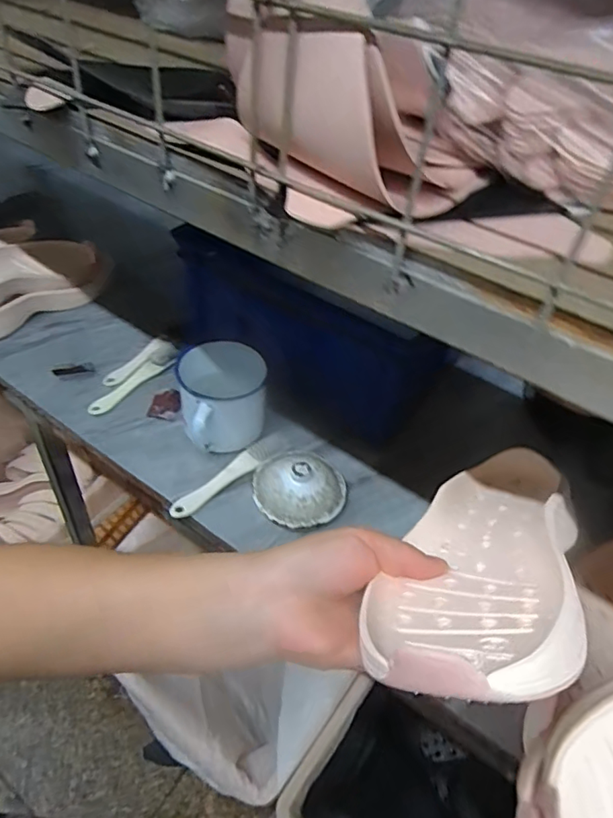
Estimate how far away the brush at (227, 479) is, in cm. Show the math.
Opposite edges: (170, 516), (283, 436)
Physical span across the view ≈ 15.7 cm
Apparent span = √((283 - 170)² + (516 - 436)²) = 138 px
Focal length ≈ 540 px
Depth = focal length · physical span / apparent span = 540 · 15.7 / 138 = 61.4 cm
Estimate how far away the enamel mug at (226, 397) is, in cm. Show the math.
Opposite edges: (221, 341), (221, 453)
Physical span across the view ≈ 13.5 cm
Apparent span = 453 - 341 = 112 px
Depth = focal length · physical span / apparent span = 540 · 13.5 / 112 = 65.1 cm
